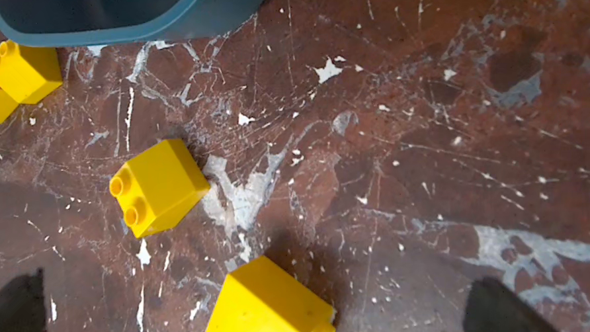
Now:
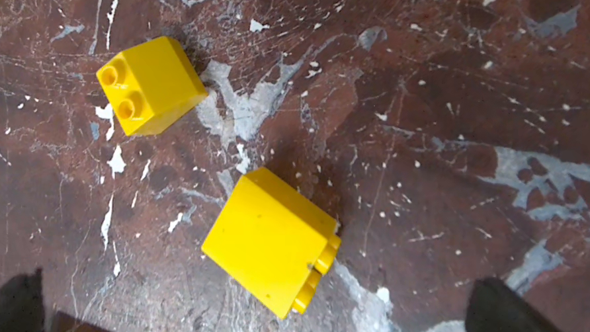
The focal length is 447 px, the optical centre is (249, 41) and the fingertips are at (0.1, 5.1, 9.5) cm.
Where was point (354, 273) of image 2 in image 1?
out of view
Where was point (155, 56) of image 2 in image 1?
[157, 160]
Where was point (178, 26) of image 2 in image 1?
[180, 126]
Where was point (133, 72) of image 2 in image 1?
[136, 180]
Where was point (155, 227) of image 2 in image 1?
[179, 316]
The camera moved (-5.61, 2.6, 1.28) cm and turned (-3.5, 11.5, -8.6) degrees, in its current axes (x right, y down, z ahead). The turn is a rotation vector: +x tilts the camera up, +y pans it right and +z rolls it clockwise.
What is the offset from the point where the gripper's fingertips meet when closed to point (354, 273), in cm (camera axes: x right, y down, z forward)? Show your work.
Same point in image 1: out of view, so can't triangulate
Depth by eye ~ 18.4 cm
Right of the camera ~ 4.3 cm
Down from the camera ~ 8.9 cm
Offset = (right, down, depth) - fingertips = (4.3, 8.9, 18.4) - (0.1, 5.1, 9.5) = (4.2, 3.8, 8.9) cm
Would closing now pinch that exact spot? no
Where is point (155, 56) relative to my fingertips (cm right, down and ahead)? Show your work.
Same point in image 1: (157, 160)
Lens distortion: small
With the camera's turn undone = (157, 160) rotated by (3.5, -11.5, 8.6) degrees = (44, 115)
Shift in x = 44 - 155 = -111 px
Pixels from centre = 44 - 249 = -205 px
Depth = (focal length * move right - pixels from centre * move ahead) / shift = (447 * (-5.61) - (-205) * 1.28) / (-111) = (-2507.67 - (-262.4)) / (-111) = -2245.27 / (-111) = 20.2 cm
Right of the camera = (x - centre x) * depth / focal length = (155 - 249) * 20.2 / 447 = -4.2 cm
Down from the camera = (y - centre y) * depth / focal length = (56 - 41) * 20.2 / 447 = 0.7 cm
Offset = (right, down, depth) - fingertips = (-4.2, 0.7, 20.2) - (0.1, 5.1, 9.5) = (-4.3, -4.4, 10.7) cm
Would closing now pinch that exact spot? no
